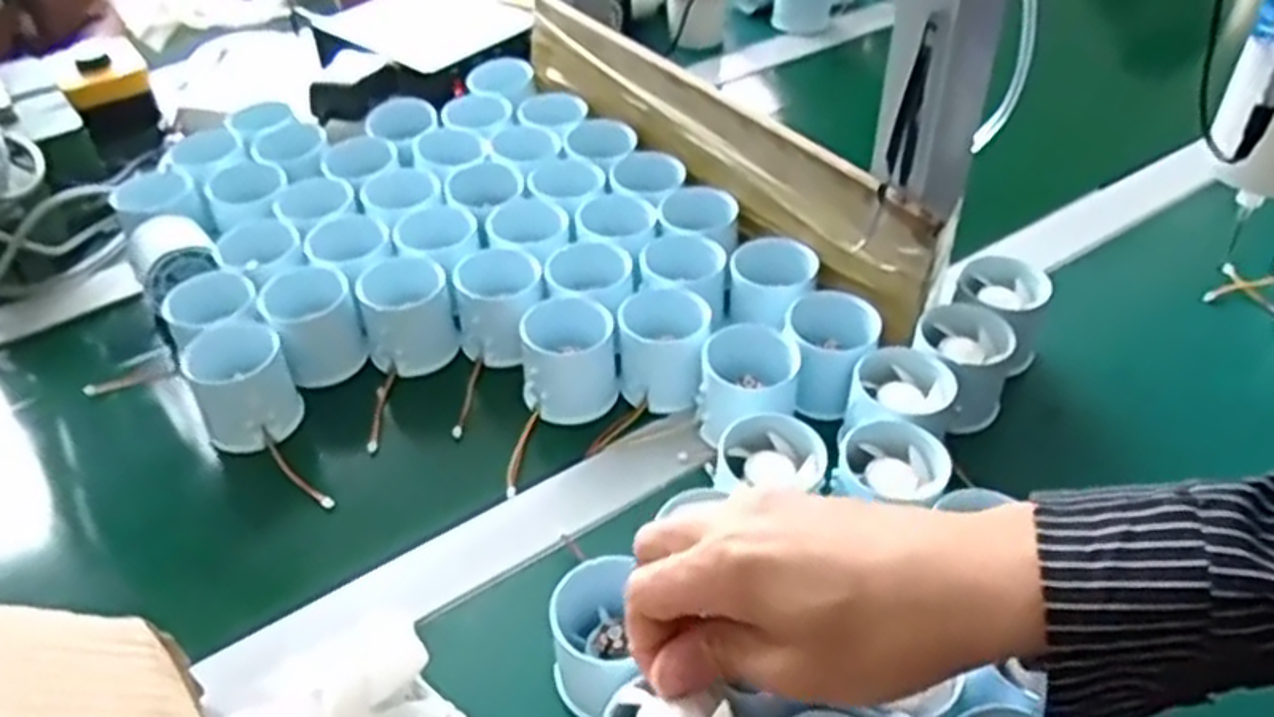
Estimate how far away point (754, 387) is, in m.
0.52
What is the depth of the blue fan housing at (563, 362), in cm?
57.7
